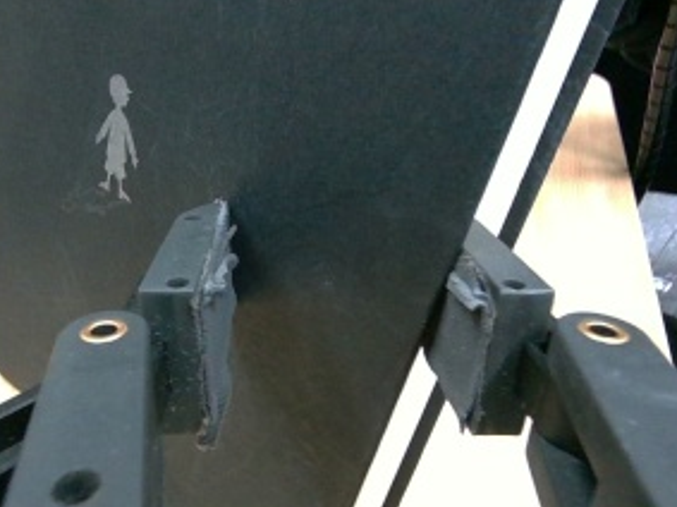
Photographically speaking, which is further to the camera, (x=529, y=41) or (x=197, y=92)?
(x=197, y=92)

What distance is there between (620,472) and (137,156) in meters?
0.117

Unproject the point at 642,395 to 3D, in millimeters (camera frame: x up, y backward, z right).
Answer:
(-17, -64, 35)

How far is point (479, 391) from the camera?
0.272ft

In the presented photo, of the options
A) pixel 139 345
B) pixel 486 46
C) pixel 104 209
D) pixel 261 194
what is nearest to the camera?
pixel 139 345

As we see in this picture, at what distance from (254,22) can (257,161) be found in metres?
0.028

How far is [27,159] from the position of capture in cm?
14.6

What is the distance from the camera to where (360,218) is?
10.4 centimetres

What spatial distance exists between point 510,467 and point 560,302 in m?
0.096

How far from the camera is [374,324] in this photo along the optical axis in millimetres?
104

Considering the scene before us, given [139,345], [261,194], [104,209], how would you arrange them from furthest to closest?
[104,209] > [261,194] > [139,345]

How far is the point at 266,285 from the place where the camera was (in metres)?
0.116

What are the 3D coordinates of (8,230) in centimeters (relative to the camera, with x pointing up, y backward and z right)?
(0.8, -16.0, -10.8)

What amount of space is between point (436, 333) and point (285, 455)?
58 millimetres

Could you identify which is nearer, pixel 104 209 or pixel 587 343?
pixel 587 343

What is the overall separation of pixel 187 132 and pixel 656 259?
1.462m

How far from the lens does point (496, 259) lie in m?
0.087

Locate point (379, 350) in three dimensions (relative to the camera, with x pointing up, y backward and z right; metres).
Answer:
(-0.019, -0.104, 0.008)

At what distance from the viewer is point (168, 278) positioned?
7.8 centimetres

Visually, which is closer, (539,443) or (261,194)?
(539,443)

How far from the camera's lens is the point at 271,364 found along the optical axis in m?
0.115

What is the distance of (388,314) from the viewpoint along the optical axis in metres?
0.098
